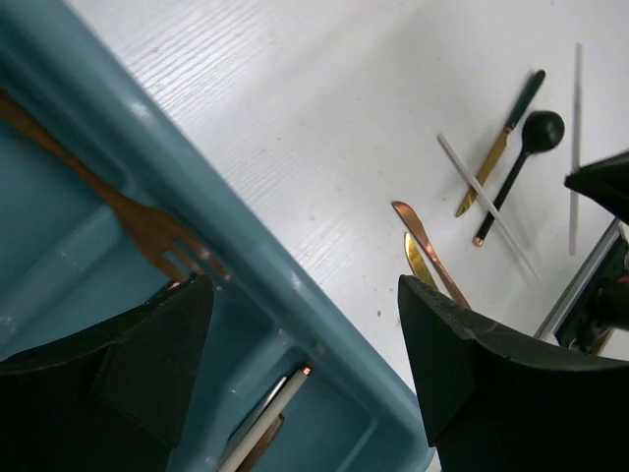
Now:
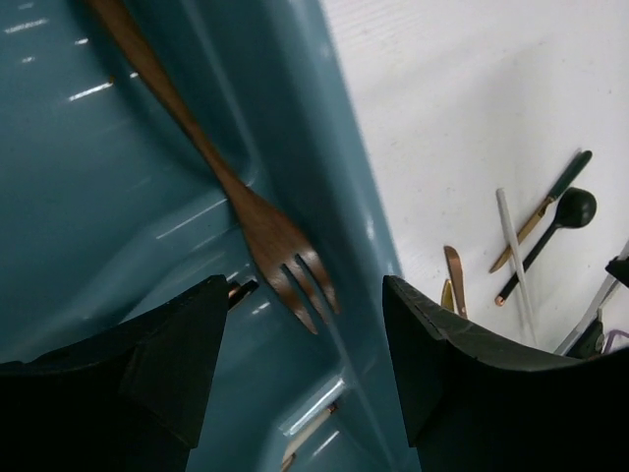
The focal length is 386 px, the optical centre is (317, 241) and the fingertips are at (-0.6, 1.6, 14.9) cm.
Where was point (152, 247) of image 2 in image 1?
[58, 262]
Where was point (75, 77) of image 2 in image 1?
out of view
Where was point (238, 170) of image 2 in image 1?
[118, 185]
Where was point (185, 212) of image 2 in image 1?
[83, 227]
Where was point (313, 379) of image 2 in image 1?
[255, 342]
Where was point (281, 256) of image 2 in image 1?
[162, 245]
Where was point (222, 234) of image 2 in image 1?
[117, 240]
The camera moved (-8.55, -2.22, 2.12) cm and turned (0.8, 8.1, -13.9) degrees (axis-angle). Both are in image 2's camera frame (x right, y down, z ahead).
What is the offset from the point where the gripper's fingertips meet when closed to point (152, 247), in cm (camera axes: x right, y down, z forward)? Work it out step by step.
Same point in image 1: (58, 262)
Lens distortion: small
With the camera's turn undone = (58, 262) rotated by (-0.8, -8.1, 13.9) degrees = (-27, 193)
Shift in x = -27 − 152 = -179 px
Pixels from centre = -27 − 317 = -344 px
Depth = (focal length × move right − pixels from centre × move ahead) / shift = (386 × (-8.55) − (-344) × 2.12) / (-179) = (-3300.3 − (-729.28)) / (-179) = -2571.02 / (-179) = 14.4 cm
Right of the camera = (x − centre x) × depth / focal length = (152 − 317) × 14.4 / 386 = -6.2 cm
Down from the camera = (y − centre y) × depth / focal length = (247 − 241) × 14.4 / 386 = 0.2 cm
From the fingertips = (right, down, depth) − fingertips = (-6.2, 0.2, 14.4) − (-0.6, 1.6, 14.9) = (-5.6, -1.4, -0.5) cm
Would the fingertips close on that exact spot? no
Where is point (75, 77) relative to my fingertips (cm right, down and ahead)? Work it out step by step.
Same point in image 1: out of view, so can't triangulate
Depth ≈ 14.8 cm
Right of the camera ≈ -9.4 cm
Down from the camera ≈ -6.4 cm
From the fingertips = (right, down, depth) − fingertips = (-9.4, -6.4, 14.8) − (-0.6, 1.6, 14.9) = (-8.8, -8.0, -0.1) cm
Would the fingertips close on that exact spot? no
